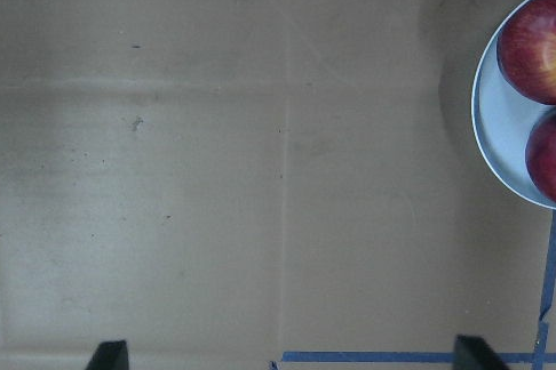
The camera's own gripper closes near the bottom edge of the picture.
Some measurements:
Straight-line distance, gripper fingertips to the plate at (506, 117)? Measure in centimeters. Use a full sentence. Right now, the plate at (506, 117) is 32.9 centimeters from the gripper tips.
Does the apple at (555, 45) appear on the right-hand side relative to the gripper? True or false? true
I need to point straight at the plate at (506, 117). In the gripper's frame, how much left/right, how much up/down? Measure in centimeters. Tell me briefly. Shift 18.9 centimeters to the right and 6.8 centimeters up.
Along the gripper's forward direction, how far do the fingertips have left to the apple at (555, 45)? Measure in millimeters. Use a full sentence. For the fingertips to be even with the apple at (555, 45), the arm must advance 195 millimeters.
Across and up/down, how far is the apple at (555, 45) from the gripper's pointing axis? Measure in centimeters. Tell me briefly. Shift 18.8 centimeters to the right and 11.6 centimeters up.
